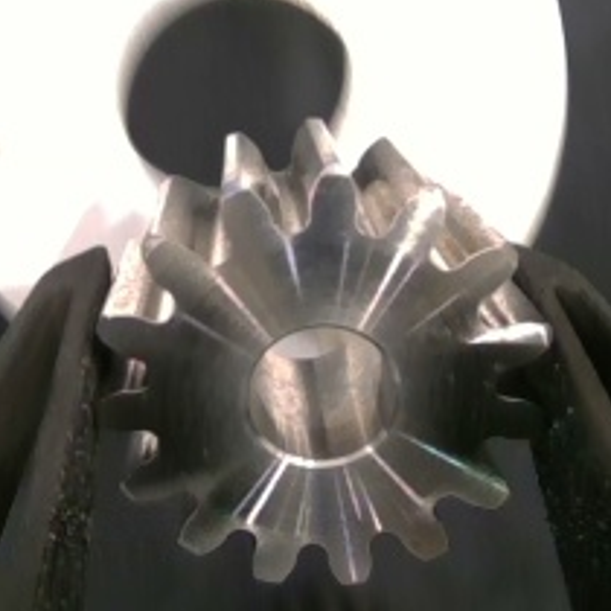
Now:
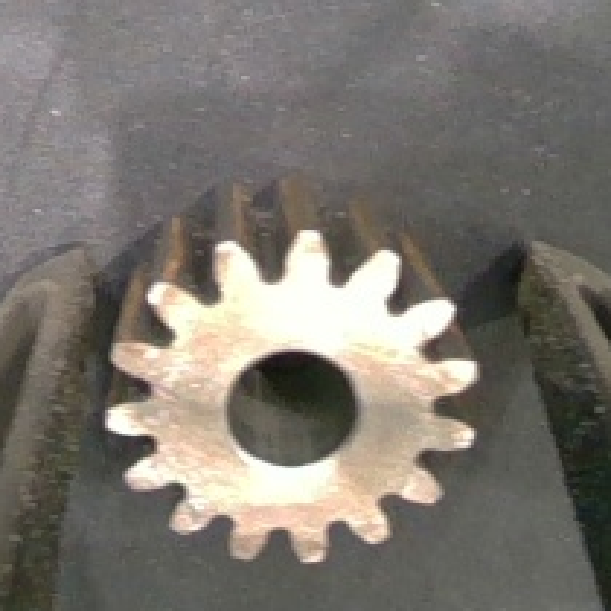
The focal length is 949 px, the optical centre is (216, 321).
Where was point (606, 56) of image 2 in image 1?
[524, 566]
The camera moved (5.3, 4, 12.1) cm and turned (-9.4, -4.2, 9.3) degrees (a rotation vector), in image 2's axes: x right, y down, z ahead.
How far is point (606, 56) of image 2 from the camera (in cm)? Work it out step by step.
In image 1: (524, 566)
Lens distortion: small
Corrected for the turn = (524, 566) rotated by (9.4, 4.2, -9.3) degrees = (618, 352)
Parallax in y = 352 - 56 = 296 px
Pixels from centre = 352 - 321 = 31 px
Depth = (focal length * move down - pixels from centre * move ahead) / parallax = (949 * 4 - 31 * 12.1) / 296 = (3796 - 375.1) / 296 = 3420.9 / 296 = 11.6 cm
